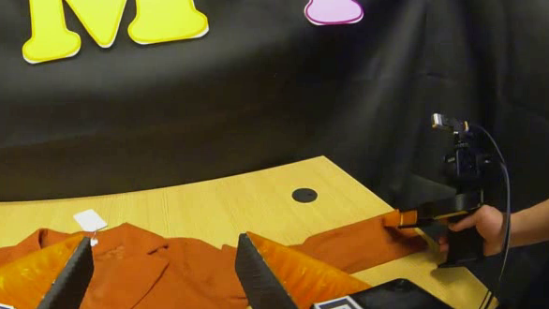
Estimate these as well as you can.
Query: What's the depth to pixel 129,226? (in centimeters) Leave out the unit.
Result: 46.4
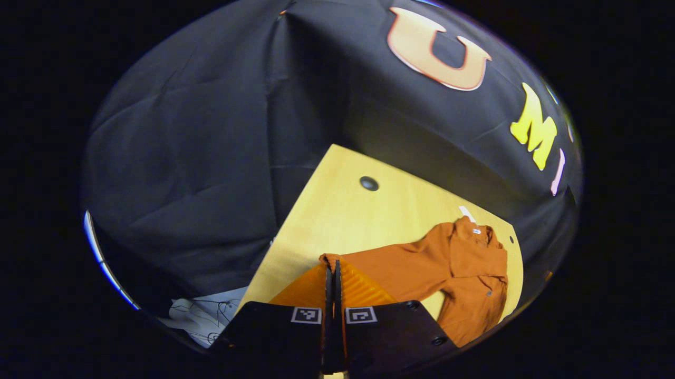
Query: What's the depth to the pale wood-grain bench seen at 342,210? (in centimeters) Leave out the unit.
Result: 33.5
